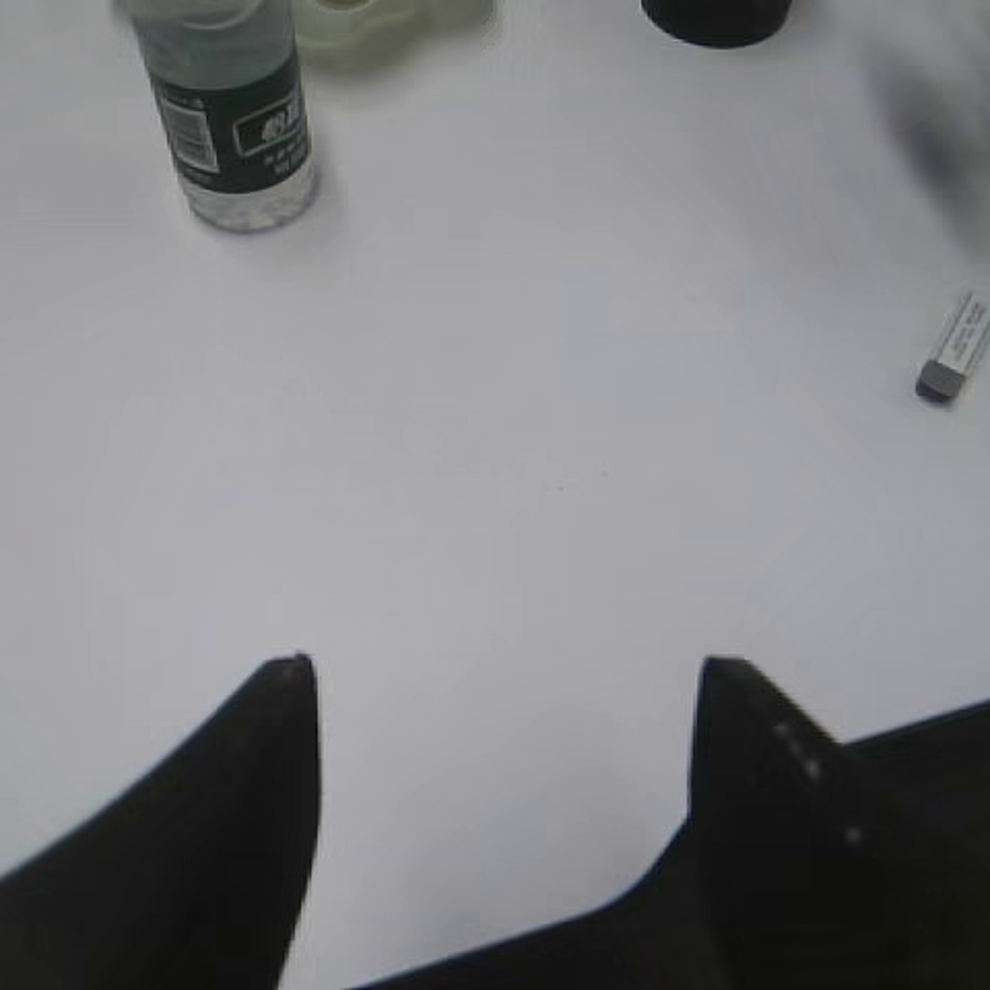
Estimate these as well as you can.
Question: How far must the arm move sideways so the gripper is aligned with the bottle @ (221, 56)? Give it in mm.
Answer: left: 97mm

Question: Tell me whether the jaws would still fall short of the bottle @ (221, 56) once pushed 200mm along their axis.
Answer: yes

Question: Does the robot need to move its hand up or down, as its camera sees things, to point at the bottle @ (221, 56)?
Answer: up

